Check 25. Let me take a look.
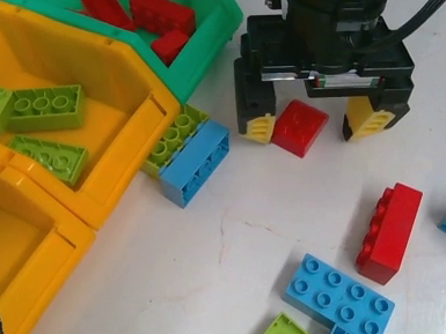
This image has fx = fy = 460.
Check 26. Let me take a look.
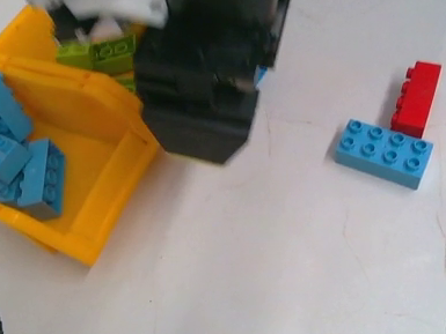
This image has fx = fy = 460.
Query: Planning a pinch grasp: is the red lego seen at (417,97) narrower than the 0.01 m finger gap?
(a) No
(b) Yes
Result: a
